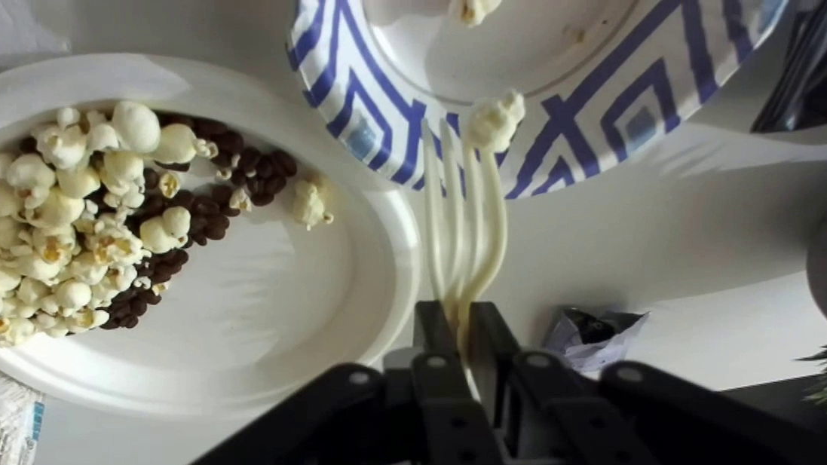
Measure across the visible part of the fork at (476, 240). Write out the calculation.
Actual size ≈ 2.4 cm
Endpoints: (426, 242), (506, 239)
Apparent size = √((506 − 426)² + (242 − 239)²) = 80 px
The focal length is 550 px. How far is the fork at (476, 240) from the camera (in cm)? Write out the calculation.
Depth = focal length × actual size / apparent size = 550 × 2.4 / 80 = 16.5 cm
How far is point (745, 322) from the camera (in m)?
0.35
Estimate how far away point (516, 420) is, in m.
0.13
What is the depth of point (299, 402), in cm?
11.1
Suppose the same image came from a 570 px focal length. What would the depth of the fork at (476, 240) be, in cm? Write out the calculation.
Depth = focal length × actual size / apparent size = 570 × 2.4 / 80 = 17.1 cm
